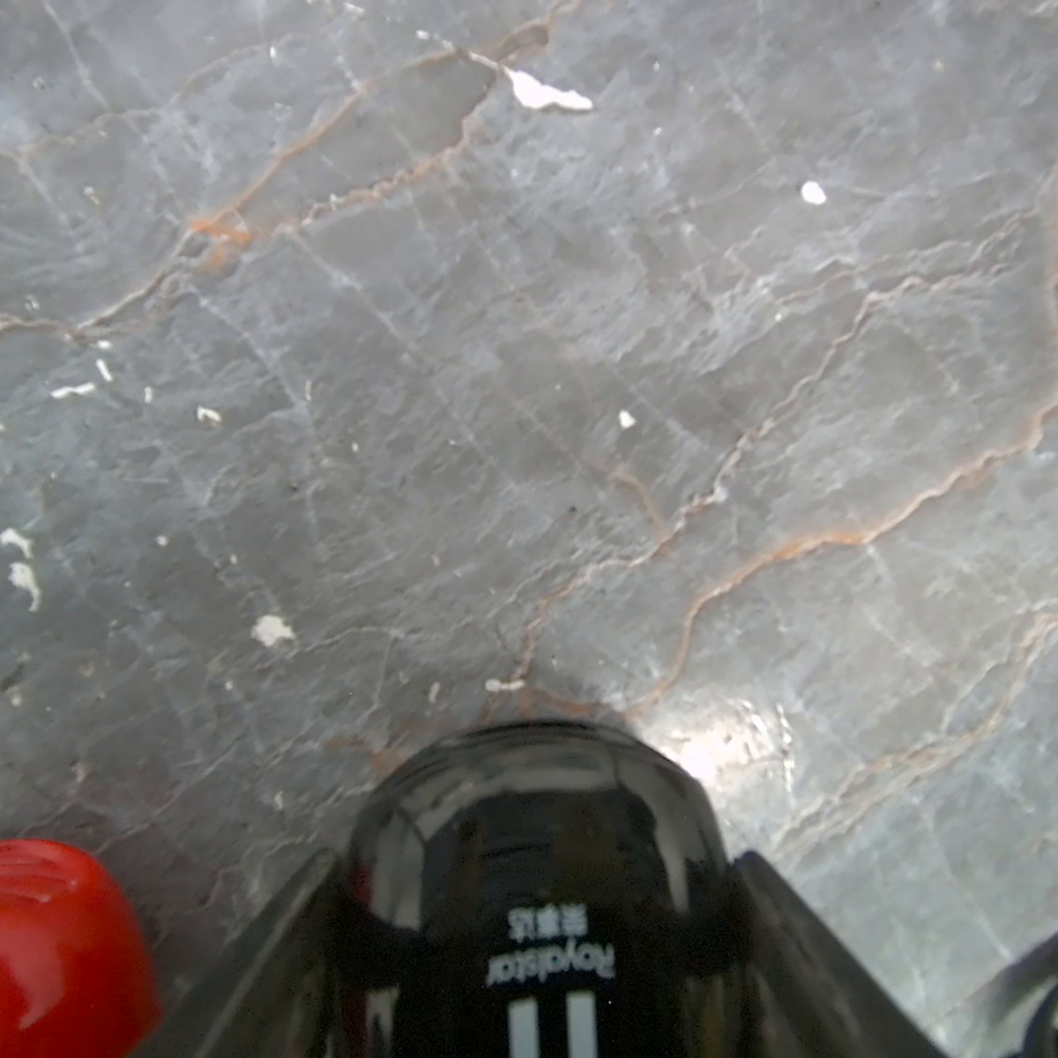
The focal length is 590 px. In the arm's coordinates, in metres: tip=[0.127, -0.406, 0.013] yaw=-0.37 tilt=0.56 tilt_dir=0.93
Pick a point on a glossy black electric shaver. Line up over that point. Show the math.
Glossy black electric shaver: pixel (537, 879)
Spot straight below the gripper: (539, 869)
Offset right in the image ≈ -0.005 m
Offset up in the image ≈ 0.009 m
Image right, in the arm's axes = (cos(yaw), sin(yaw)) = (cos(-0.37), sin(-0.37)) = (0.932, -0.362)
Image up, in the arm's axes = (-sin(yaw), cos(yaw)) = (0.362, 0.932)
Move = offset right × image right + offset up × image up = -0.005 × (0.932, -0.362) + 0.009 × (0.362, 0.932) = (-0.001, 0.010) m
Goal = tip + move = (0.127, -0.406) + (-0.001, 0.010) = (0.126, -0.396) m
Distance to move = √((-0.001)² + 0.010²) = 0.010 m
Lined up to begin with (within 0.02 m)? 0.010 < 0.02, so yes
